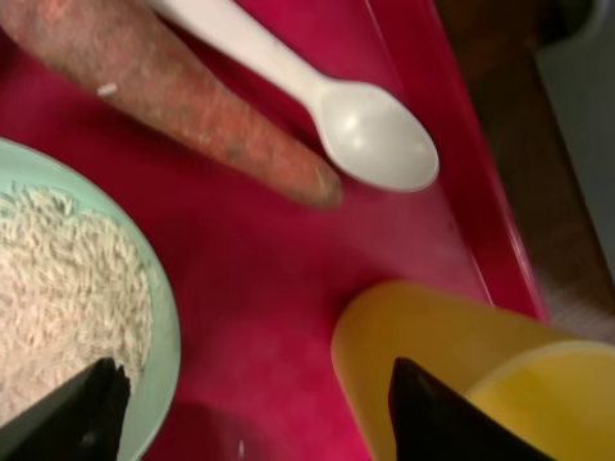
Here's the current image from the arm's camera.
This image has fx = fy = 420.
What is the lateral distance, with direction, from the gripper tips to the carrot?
That's 1.0 inches to the left.
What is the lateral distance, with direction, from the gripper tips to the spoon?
That's 1.6 inches to the right.
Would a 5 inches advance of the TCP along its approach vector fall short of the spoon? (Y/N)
N
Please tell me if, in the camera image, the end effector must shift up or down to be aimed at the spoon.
Looks like up.
